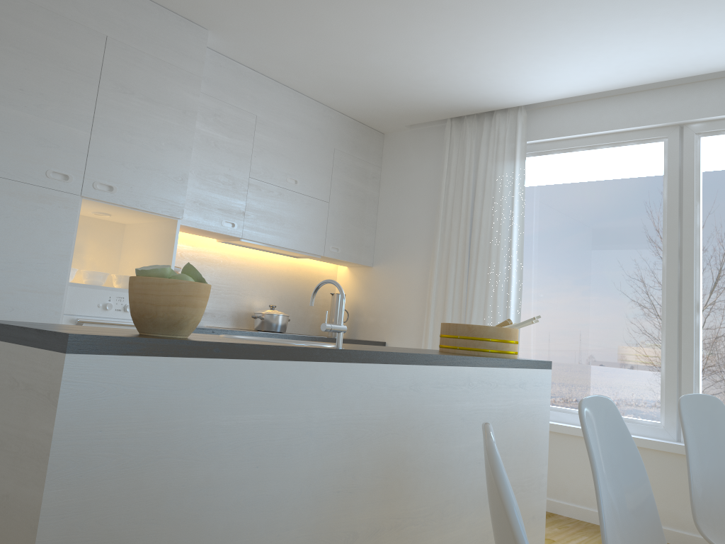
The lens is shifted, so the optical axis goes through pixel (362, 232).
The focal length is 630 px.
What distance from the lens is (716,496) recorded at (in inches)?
79.8

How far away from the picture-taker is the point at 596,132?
4.20 m

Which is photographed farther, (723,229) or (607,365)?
(607,365)

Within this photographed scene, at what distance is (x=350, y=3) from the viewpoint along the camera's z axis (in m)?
3.30

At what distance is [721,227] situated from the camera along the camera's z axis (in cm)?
370

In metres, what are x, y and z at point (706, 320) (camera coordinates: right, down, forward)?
(2.01, 0.52, 3.67)

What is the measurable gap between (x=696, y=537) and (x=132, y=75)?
3952 mm

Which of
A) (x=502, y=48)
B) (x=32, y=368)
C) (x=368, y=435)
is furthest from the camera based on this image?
(x=502, y=48)

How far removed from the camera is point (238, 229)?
13.5ft

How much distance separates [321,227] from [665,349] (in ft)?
8.06

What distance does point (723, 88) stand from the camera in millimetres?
3747

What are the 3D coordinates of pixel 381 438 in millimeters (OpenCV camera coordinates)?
(63, 663, 2014)

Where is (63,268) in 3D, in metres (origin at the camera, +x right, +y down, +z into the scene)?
(-1.45, 0.18, 3.04)

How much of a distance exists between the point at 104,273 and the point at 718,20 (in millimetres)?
3474

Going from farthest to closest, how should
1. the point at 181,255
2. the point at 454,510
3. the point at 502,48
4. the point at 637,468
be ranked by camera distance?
the point at 181,255 → the point at 502,48 → the point at 454,510 → the point at 637,468

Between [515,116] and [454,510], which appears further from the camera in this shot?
[515,116]

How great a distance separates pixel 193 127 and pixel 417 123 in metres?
2.02

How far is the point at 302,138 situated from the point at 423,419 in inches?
112

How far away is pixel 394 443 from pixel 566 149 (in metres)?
2.97

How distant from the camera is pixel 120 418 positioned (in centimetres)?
133

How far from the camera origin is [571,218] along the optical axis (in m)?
4.30

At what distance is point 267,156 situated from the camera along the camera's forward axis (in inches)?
171
